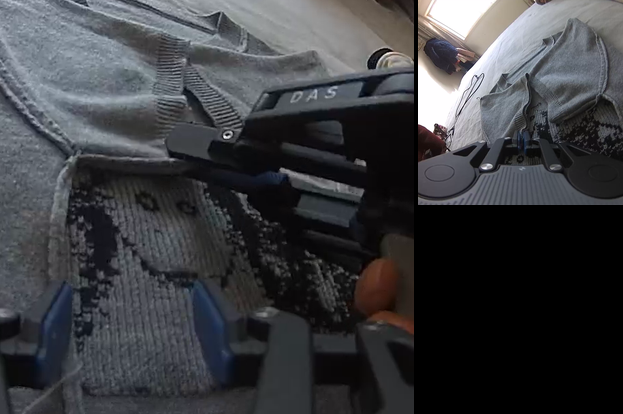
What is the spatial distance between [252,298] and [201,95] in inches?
5.97

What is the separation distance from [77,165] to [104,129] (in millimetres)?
32

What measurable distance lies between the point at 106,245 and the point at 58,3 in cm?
20.1

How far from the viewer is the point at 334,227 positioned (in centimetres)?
19.1

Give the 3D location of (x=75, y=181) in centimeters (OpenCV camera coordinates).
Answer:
(-5.7, -1.1, 21.5)

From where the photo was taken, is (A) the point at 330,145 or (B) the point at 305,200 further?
(B) the point at 305,200

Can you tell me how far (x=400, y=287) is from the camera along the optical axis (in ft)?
0.55

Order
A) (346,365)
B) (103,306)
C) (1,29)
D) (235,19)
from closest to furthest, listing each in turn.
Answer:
1. (346,365)
2. (103,306)
3. (1,29)
4. (235,19)

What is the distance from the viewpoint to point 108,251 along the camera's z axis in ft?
0.66

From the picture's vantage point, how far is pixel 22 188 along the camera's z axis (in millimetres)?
189

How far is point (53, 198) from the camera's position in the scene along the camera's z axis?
196 millimetres

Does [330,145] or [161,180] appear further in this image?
[161,180]

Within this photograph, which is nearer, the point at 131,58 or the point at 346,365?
the point at 346,365

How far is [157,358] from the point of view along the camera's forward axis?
180 millimetres

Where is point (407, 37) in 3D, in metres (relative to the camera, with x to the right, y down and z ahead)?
(0.400, -0.316, 0.896)

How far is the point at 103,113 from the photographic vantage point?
0.813 ft

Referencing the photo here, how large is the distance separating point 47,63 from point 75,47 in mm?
33

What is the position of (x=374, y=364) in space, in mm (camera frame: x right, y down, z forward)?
(30, 28, 84)

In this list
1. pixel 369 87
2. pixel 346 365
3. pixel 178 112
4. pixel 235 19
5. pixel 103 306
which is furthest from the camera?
pixel 235 19

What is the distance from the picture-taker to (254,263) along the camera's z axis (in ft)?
0.79

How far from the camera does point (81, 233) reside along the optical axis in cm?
20.0

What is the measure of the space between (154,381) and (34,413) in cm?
4.6

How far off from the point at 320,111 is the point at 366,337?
0.272 feet
